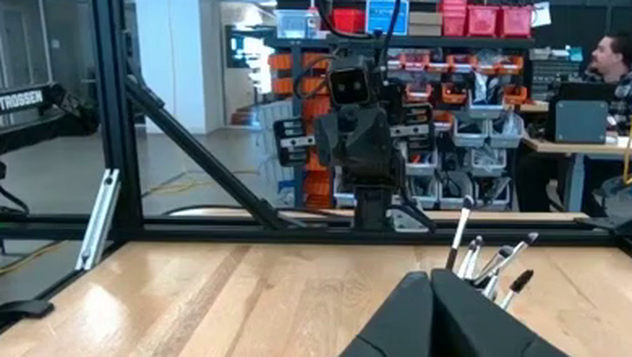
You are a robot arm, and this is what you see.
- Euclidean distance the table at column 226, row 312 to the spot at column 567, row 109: 6.2 feet
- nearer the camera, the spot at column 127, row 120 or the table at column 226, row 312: the table at column 226, row 312
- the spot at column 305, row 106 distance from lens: 8.3 feet
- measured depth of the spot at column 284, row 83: 8.8 feet
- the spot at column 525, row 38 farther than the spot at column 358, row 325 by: 5.0 feet
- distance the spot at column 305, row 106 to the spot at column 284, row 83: 0.8 feet
